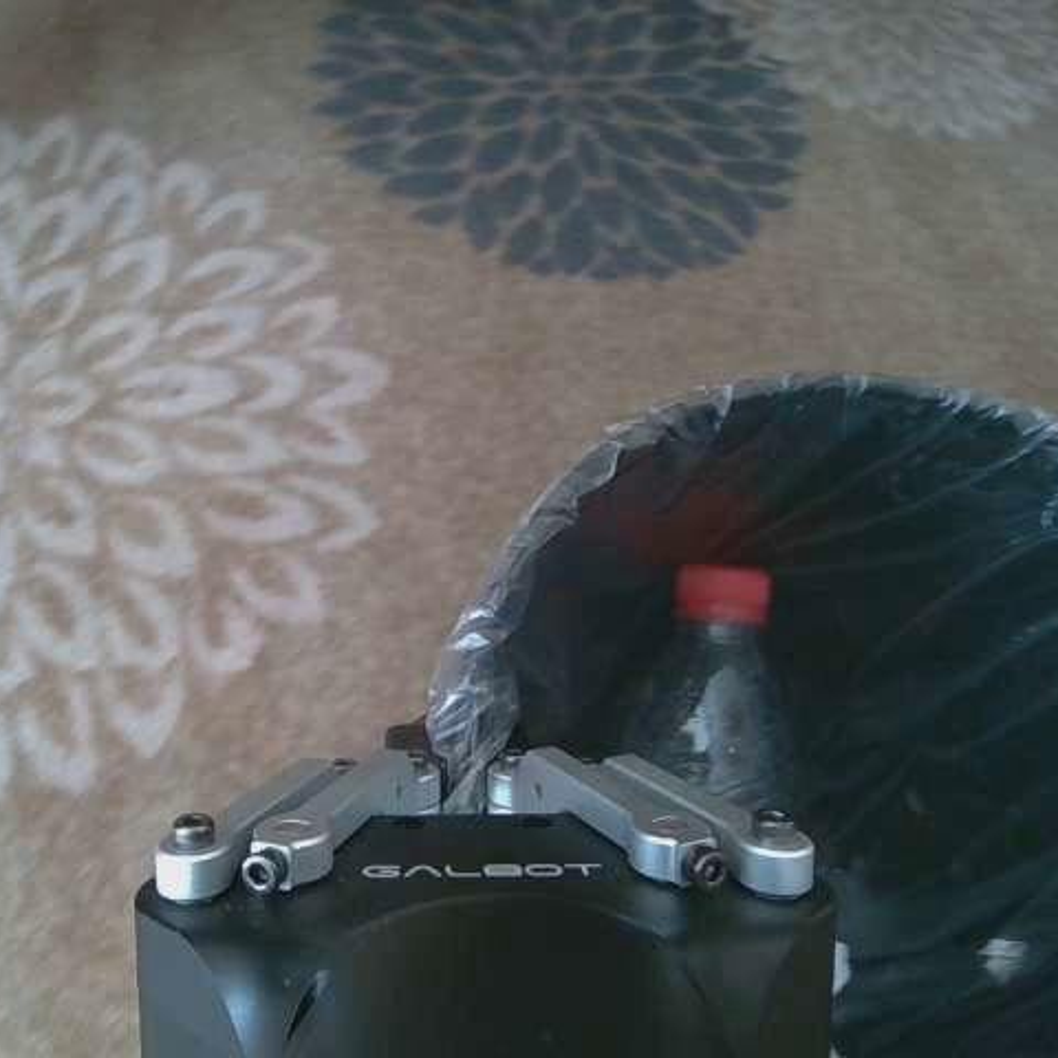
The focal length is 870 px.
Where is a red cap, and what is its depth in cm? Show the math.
Position in the image: (710, 594)
Edges: (675, 592), (770, 597)
Size in pixels = √((770 − 675)² + (597 − 592)²) = 95 px
Actual size ≈ 2.6 cm
Distance = focal length × actual size / size in pixels = 870 × 2.6 / 95 = 23.8 cm
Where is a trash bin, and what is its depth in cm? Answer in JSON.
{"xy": [926, 527], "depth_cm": 23.5}
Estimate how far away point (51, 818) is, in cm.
39.6
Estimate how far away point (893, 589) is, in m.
0.246
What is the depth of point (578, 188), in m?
0.609
